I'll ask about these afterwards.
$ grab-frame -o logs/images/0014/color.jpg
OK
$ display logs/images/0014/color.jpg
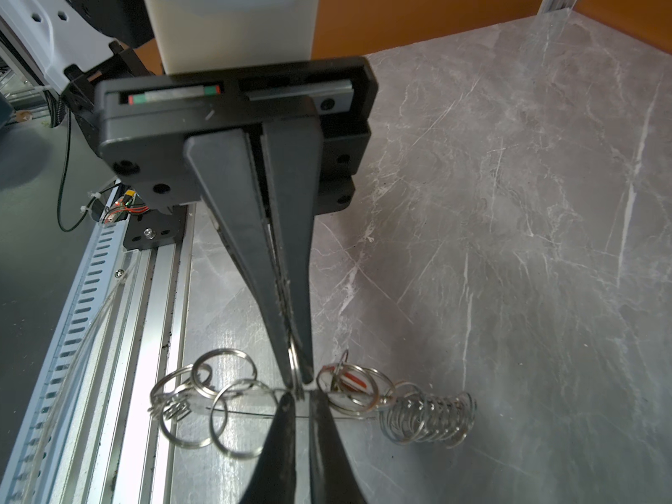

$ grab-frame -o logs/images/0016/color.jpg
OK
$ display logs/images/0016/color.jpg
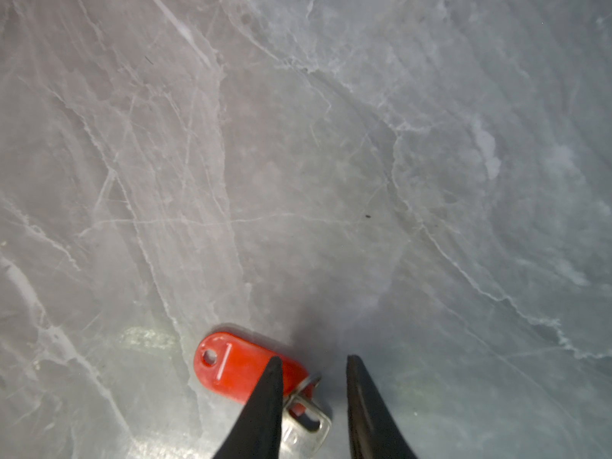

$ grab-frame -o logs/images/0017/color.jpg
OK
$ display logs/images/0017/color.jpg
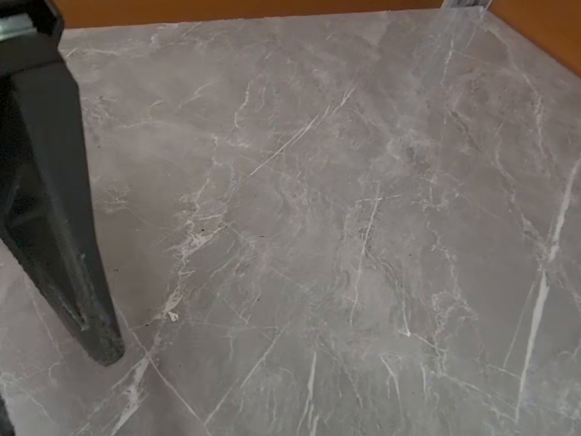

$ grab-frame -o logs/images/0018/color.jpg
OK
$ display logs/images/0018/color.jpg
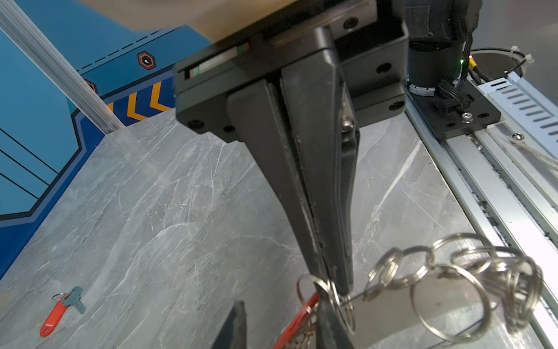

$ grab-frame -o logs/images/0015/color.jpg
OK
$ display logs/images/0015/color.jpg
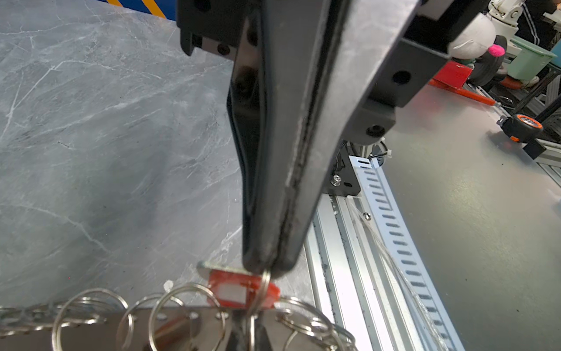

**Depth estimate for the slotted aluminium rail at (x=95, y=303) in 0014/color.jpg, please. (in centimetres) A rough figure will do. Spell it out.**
twenty-seven centimetres

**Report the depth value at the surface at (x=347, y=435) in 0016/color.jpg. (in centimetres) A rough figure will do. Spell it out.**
ten centimetres

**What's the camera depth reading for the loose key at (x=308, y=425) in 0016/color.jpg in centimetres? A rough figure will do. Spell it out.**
ten centimetres

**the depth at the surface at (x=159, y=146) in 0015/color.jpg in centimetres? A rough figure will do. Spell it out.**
thirty centimetres

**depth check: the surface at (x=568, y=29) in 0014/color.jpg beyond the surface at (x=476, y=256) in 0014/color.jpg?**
yep

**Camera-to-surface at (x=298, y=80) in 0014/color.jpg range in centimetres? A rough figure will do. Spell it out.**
ten centimetres

